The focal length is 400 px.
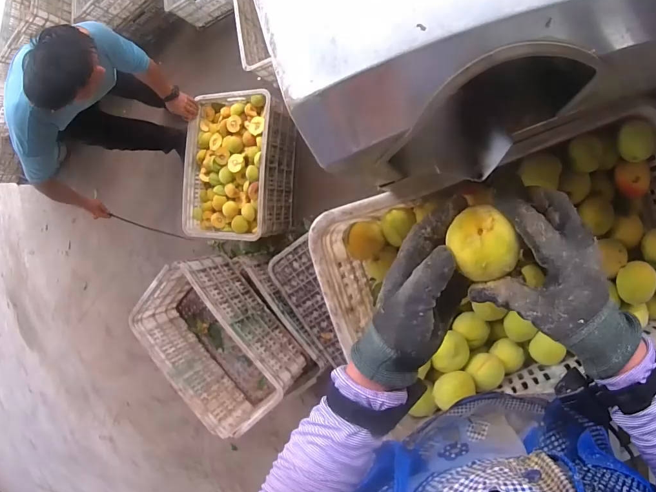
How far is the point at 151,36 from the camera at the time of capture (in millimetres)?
1779

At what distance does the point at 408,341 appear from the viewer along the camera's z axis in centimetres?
30.0

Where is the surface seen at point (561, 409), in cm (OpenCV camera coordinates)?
(23.9, 18.1, 34.3)

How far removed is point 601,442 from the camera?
356mm

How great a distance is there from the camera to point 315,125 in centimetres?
21.1

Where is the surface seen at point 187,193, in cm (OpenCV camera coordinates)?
(-56.2, -19.9, 148.8)

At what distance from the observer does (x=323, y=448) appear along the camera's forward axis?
33.1cm

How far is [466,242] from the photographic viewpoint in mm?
276

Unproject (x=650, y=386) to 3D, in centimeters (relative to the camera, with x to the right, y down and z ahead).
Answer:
(25.8, 12.5, 23.2)

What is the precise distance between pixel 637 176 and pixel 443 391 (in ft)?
1.408

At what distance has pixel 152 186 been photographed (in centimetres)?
178.2

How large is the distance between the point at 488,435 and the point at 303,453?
0.602 ft

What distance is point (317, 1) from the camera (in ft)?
0.630

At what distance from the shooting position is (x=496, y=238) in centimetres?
26.7
